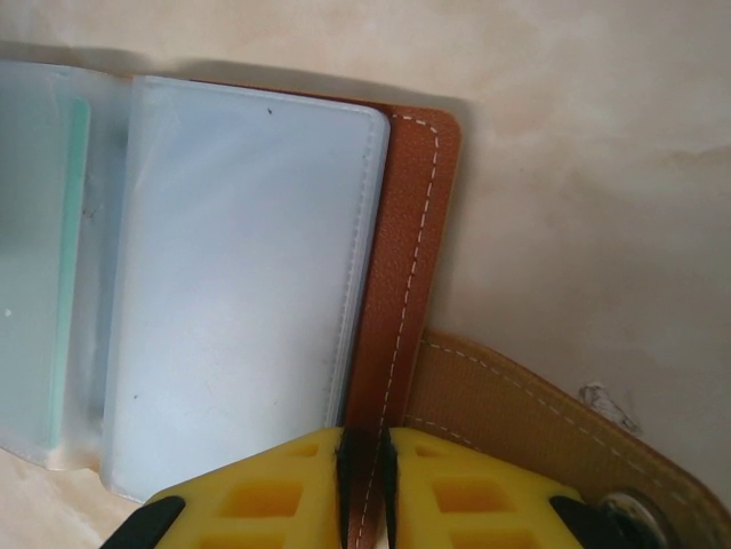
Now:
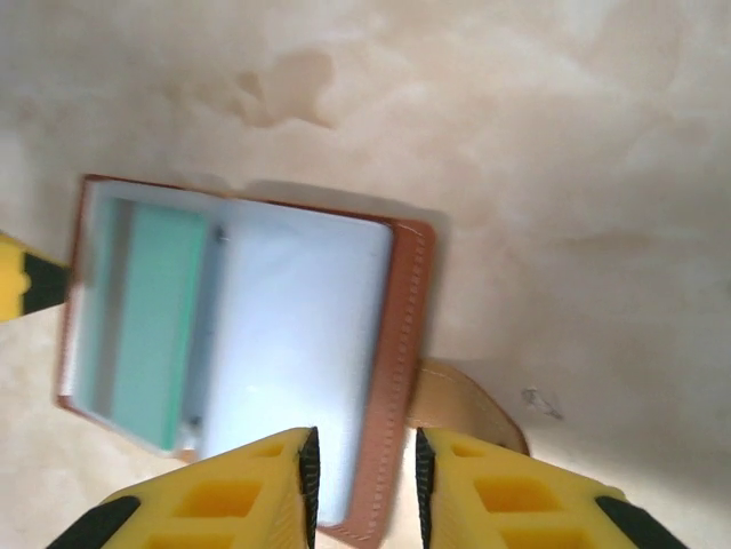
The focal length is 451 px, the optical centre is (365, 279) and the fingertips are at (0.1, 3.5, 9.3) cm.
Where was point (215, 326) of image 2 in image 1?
[114, 272]
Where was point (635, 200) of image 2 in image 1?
out of view
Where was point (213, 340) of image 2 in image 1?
[111, 293]
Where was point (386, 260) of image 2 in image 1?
[381, 171]
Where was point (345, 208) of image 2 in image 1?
[314, 91]
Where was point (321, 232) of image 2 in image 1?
[274, 127]
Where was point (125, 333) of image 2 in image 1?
out of view
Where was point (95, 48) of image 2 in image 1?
out of view
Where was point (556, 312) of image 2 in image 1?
[646, 270]
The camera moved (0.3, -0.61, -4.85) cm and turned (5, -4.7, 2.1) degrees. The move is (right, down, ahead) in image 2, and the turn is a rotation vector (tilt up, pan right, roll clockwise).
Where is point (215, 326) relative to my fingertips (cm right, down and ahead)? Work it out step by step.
Same point in image 1: (114, 272)
Lens distortion: small
With the camera's turn undone = (114, 272) rotated by (-5, 4.7, -2.1) degrees = (160, 319)
Shift in x = 160 - 215 = -55 px
Pixels from centre = 160 - 365 = -205 px
Depth = (focal length · move right - pixels from centre · move ahead) / shift = (451 · 0.3 - (-205) · (-4.85)) / (-55) = (135.3 - 994.25) / (-55) = -858.95 / (-55) = 15.6 cm
Right of the camera = (x - centre x) · depth / focal length = (215 - 365) · 15.6 / 451 = -5.2 cm
Down from the camera = (y - centre y) · depth / focal length = (326 - 279) · 15.6 / 451 = 1.6 cm
Offset = (right, down, depth) - fingertips = (-5.2, 1.6, 15.6) - (0.1, 3.5, 9.3) = (-5.3, -1.9, 6.3) cm
Between the fingers? no
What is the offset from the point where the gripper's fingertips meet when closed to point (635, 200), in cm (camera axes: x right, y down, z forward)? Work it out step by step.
Same point in image 1: out of view, so can't triangulate
Depth by eye ≈ 11.3 cm
Right of the camera = (x - centre x) · depth / focal length = (635 - 365) · 11.3 / 451 = 6.8 cm
Down from the camera = (y - centre y) · depth / focal length = (200 - 279) · 11.3 / 451 = -2.0 cm
Offset = (right, down, depth) - fingertips = (6.8, -2.0, 11.3) - (0.1, 3.5, 9.3) = (6.7, -5.5, 2.0) cm
Between the fingers? no
